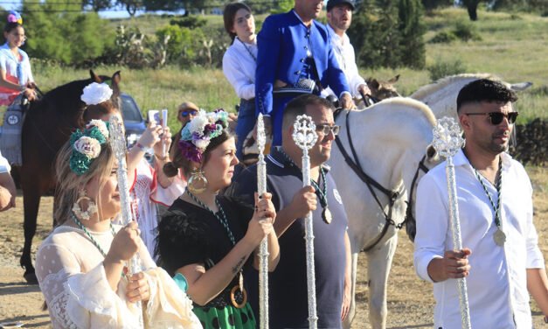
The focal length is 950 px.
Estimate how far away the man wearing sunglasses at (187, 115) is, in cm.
881.2
